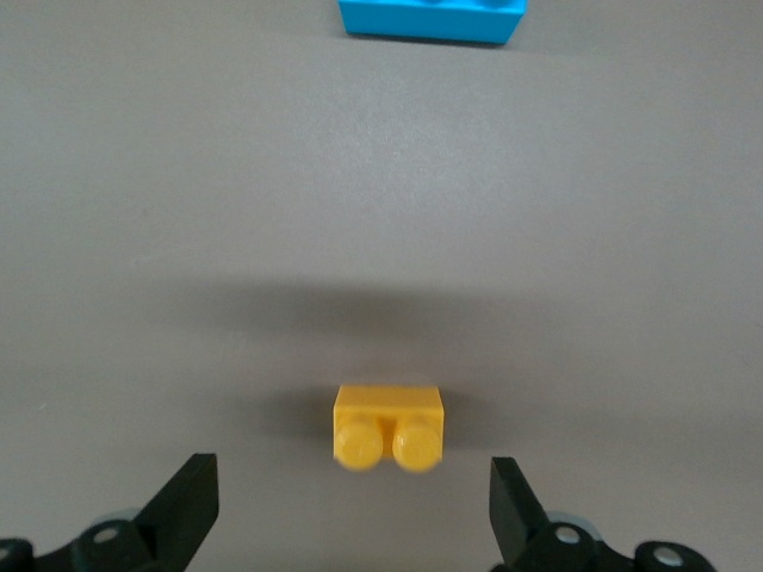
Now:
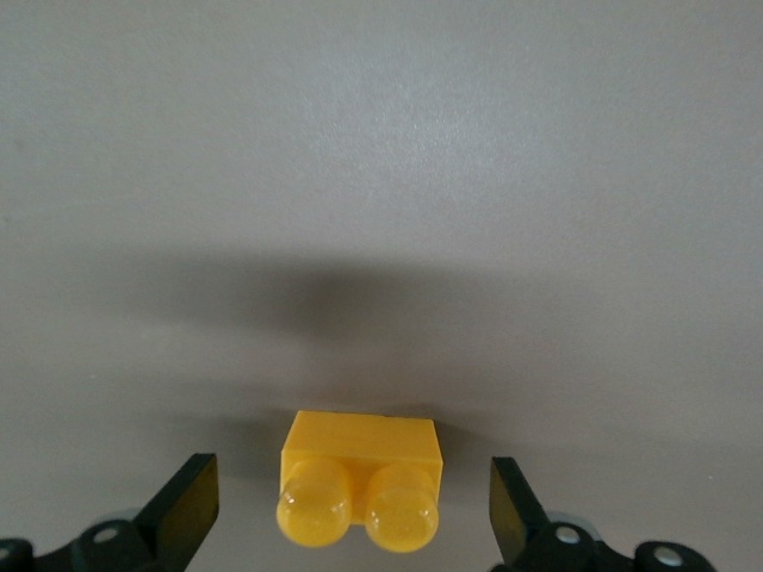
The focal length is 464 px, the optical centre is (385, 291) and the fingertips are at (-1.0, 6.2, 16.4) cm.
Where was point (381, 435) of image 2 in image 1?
[401, 398]
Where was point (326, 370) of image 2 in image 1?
[361, 358]
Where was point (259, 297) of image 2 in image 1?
[311, 310]
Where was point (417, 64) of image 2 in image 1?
[412, 139]
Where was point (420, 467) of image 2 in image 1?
[429, 417]
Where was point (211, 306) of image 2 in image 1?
[276, 318]
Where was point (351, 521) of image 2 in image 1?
[383, 455]
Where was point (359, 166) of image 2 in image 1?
[374, 210]
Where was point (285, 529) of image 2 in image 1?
[339, 456]
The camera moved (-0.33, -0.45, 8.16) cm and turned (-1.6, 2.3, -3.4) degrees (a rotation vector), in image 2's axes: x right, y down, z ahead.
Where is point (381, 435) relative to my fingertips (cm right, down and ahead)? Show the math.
In image 1: (401, 398)
Lens distortion: small
Without the rotation = (401, 398) rotated by (1.6, -2.3, 3.4) degrees = (376, 385)
Disparity in y = 385 − 435 = -50 px
Pixels from centre = 385 − 291 = 94 px
Depth = (focal length × move down − pixels from centre × move ahead) ÷ disparity = (464 × (-0.45) − 94 × 8.16) ÷ (-50) = (-208.8 − 767.04) ÷ (-50) = -975.84 ÷ (-50) = 19.5 cm
Right of the camera = (x − centre x) × depth ÷ focal length = (381 − 385) × 19.5 ÷ 464 = -0.2 cm
Down from the camera = (y − centre y) × depth ÷ focal length = (435 − 291) × 19.5 ÷ 464 = 6.1 cm
From the fingertips = (right, down, depth) − fingertips = (-0.2, 6.1, 19.5) − (-1.0, 6.2, 16.4) = (0.8, -0.1, 3.1) cm
Would closing now pinch that exact spot? no
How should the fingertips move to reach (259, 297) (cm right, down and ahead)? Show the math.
In image 1: (311, 310)
Lens distortion: small
Without the rotation = (311, 310) rotated by (1.6, -2.3, 3.4) degrees = (291, 292)
Disparity in x = 291 − 259 = 32 px
Pixels from centre = 291 − 385 = -94 px
Depth = (focal length × move right − pixels from centre × move ahead) ÷ disparity = (464 × (-0.33) − (-94) × 8.16) ÷ 32 = (-153.12 − (-767.04)) ÷ 32 = 613.92 ÷ 32 = 19.2 cm
Right of the camera = (x − centre x) × depth ÷ focal length = (259 − 385) × 19.2 ÷ 464 = -5.2 cm
Down from the camera = (y − centre y) × depth ÷ focal length = (297 − 291) × 19.2 ÷ 464 = 0.2 cm
From the fingertips = (right, down, depth) − fingertips = (-5.2, 0.2, 19.2) − (-1.0, 6.2, 16.4) = (-4.2, -6.0, 2.8) cm
Would closing now pinch that exact spot? no
